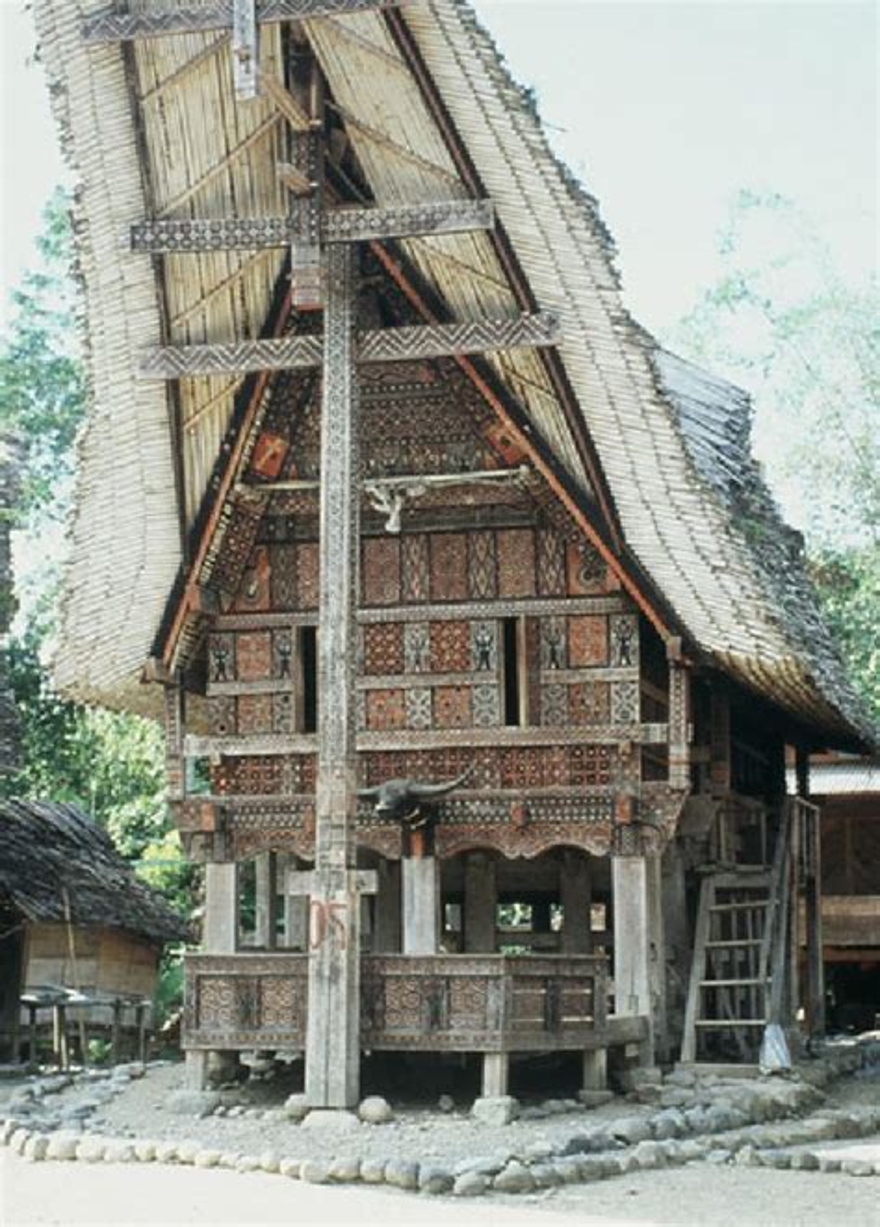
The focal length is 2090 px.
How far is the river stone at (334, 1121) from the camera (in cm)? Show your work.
Edge pixels: (304, 1116), (359, 1124)
True size ~ 36.0 cm
Size in pixels = sqrt((359 - 304)**2 + (1124 - 1116)**2) = 56 px
Distance = focal length * true size / size in pixels = 2090 * 36.0 / 56 = 1343.6 cm
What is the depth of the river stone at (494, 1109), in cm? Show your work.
Edge pixels: (470, 1111), (518, 1111)
True size ~ 31.7 cm
Size in pixels = 518 - 470 = 48 px
Distance = focal length * true size / size in pixels = 2090 * 31.7 / 48 = 1380.3 cm
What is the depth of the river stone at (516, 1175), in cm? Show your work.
Edge pixels: (492, 1181), (534, 1181)
True size ~ 22.9 cm
Size in pixels = 534 - 492 = 42 px
Distance = focal length * true size / size in pixels = 2090 * 22.9 / 42 = 1139.5 cm
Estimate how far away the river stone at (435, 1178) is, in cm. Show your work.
Edge pixels: (417, 1180), (454, 1180)
True size ~ 20.1 cm
Size in pixels = 454 - 417 = 37 px
Distance = focal length * true size / size in pixels = 2090 * 20.1 / 37 = 1135.4 cm
